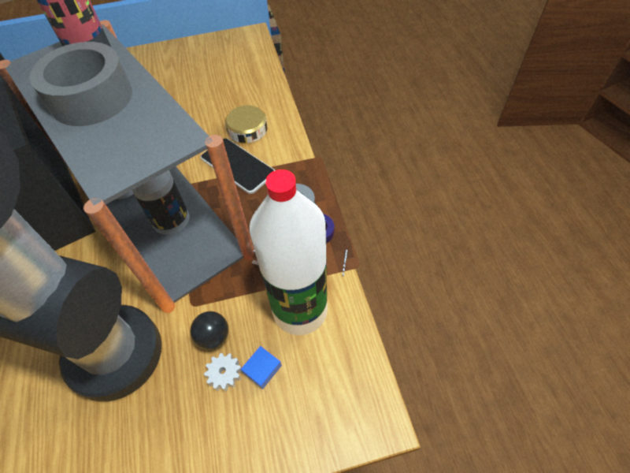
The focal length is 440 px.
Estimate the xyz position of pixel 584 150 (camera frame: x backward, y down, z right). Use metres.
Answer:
(-2.127, -0.411, 1.298)

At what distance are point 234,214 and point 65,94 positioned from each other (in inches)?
10.13

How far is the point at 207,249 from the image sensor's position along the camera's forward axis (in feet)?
2.512

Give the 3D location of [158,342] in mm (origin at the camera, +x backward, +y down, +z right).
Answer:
(-664, 159, -235)

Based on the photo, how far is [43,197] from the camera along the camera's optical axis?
69.7cm

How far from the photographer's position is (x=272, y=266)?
1.676ft

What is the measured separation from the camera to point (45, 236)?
75.0cm

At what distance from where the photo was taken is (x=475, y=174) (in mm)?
2069

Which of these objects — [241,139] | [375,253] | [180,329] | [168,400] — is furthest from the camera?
[375,253]

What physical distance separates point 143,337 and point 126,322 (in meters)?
0.041

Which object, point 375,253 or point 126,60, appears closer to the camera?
point 126,60

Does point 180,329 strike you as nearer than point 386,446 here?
No

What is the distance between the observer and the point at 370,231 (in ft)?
6.273

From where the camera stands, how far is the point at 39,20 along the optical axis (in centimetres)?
101.9

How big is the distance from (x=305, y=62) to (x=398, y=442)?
2381mm

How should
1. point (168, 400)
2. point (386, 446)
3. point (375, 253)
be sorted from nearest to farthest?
point (386, 446) < point (168, 400) < point (375, 253)

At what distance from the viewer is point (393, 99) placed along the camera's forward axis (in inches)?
93.67

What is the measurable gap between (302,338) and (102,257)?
383 mm

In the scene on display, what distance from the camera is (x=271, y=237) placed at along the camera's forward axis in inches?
18.89

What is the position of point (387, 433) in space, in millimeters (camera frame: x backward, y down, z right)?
(-600, 267, 99)

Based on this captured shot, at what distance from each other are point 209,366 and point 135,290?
7.75 inches

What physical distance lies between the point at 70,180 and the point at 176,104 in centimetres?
40.3

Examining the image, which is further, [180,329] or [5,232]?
[180,329]
